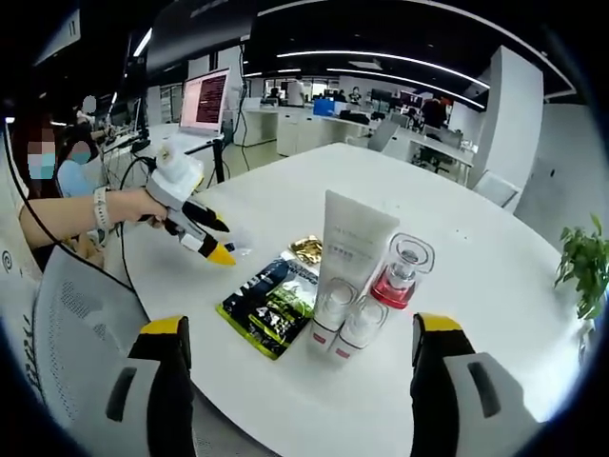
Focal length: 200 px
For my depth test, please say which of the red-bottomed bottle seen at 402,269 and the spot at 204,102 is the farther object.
The spot at 204,102, I'd say.
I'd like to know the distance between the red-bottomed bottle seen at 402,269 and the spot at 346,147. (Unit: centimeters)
I'd say 104 cm.
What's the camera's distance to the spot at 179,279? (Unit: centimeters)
Around 29 cm.
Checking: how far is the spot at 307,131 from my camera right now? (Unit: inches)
About 101 in.
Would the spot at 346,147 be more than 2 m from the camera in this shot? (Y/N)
N.
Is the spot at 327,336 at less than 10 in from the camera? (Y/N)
Y.
